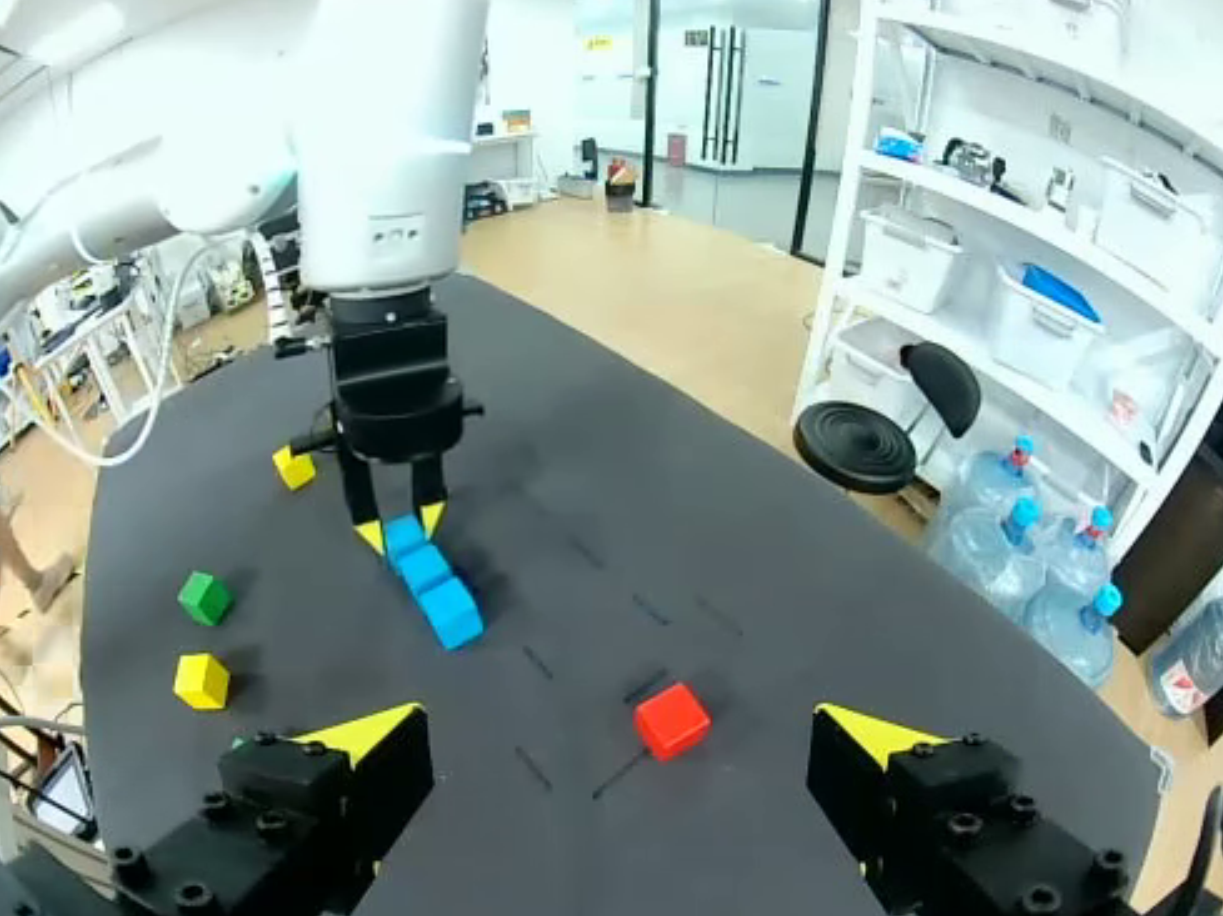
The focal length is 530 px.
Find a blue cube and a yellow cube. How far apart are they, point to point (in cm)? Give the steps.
Blue cube: pixel (448, 606), depth ≈ 32.3 cm
Yellow cube: pixel (203, 676), depth ≈ 26.0 cm
Offset across the image ≈ 18.4 cm
Depth offset = 32.3 - 26.0 = 6.3 cm
Distance = √(offset across the image² + depth offset²) = √(18.4² + 6.3²) = 19.4 cm
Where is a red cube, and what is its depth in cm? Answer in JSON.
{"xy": [669, 719], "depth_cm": 27.6}
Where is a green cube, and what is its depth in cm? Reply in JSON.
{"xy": [203, 594], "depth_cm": 31.0}
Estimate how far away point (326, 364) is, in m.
0.590
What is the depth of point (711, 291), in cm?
255.6
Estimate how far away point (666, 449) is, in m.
0.485
